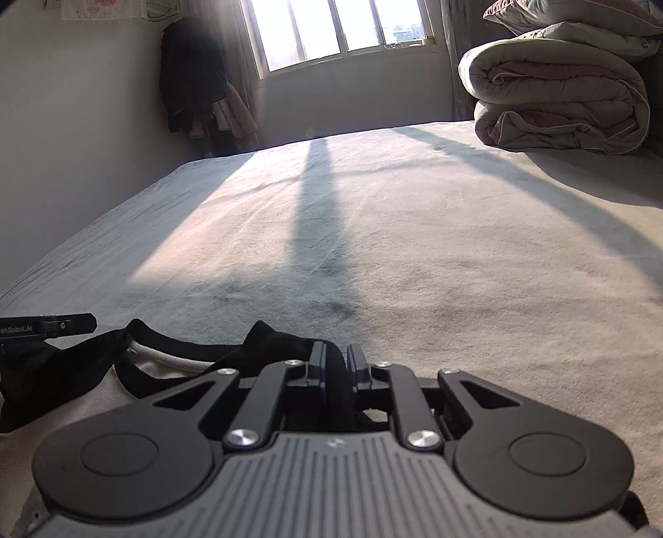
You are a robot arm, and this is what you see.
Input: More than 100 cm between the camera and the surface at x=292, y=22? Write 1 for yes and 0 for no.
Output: 1
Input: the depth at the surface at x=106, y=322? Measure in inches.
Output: about 11.5 in
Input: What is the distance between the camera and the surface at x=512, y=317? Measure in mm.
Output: about 182 mm
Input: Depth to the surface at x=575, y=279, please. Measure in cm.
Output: about 18.9 cm
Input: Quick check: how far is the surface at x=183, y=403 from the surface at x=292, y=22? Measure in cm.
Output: about 272.7 cm
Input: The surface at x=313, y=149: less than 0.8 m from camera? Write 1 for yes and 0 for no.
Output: 0
